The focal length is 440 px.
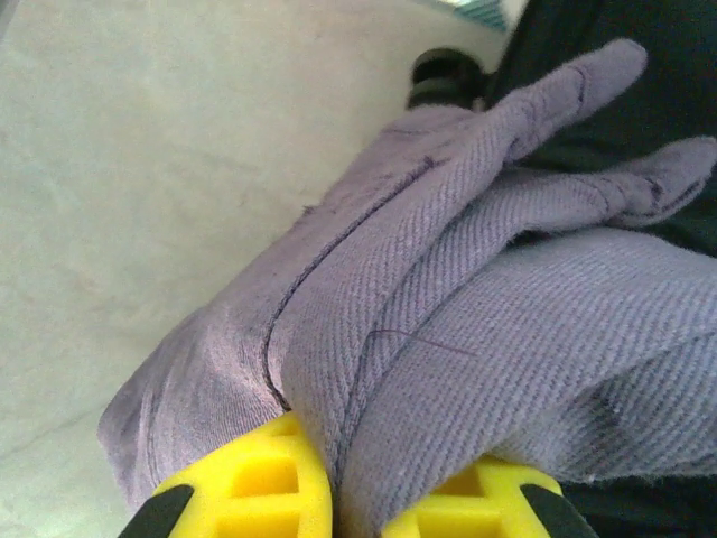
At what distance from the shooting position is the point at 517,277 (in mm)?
74

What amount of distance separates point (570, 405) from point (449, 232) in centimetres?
3.4

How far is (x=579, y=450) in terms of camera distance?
0.067m

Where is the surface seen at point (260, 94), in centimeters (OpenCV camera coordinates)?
(-8.4, -16.0, 39.9)

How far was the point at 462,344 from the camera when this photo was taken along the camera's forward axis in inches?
2.70

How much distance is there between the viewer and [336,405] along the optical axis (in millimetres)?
67

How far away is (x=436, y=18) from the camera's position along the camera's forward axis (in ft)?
1.487

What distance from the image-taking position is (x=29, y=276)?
1.103 ft

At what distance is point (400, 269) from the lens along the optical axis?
0.246 ft

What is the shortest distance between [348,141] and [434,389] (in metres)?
0.371

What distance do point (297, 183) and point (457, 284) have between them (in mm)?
335

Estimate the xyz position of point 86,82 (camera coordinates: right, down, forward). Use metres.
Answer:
(-0.225, -0.160, 0.369)

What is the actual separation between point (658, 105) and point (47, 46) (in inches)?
19.02

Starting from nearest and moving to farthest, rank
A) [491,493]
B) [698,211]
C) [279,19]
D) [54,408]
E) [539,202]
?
[491,493] < [539,202] < [698,211] < [54,408] < [279,19]

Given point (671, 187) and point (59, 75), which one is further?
point (59, 75)

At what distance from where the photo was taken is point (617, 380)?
63 mm

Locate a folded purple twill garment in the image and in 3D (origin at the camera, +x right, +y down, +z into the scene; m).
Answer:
(471, 324), at (0.019, 0.009, 0.070)

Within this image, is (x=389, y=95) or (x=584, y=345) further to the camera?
(x=389, y=95)
